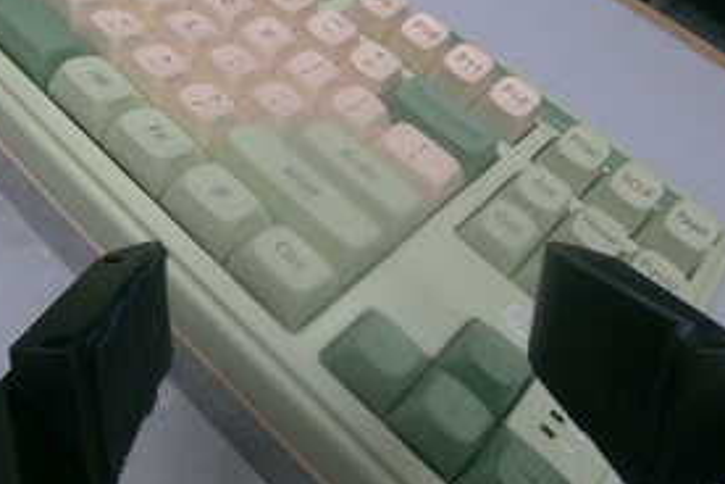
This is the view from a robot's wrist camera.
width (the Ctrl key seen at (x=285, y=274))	2.2 cm.
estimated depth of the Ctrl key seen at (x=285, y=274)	12.7 cm.
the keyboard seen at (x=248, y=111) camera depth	15.9 cm.
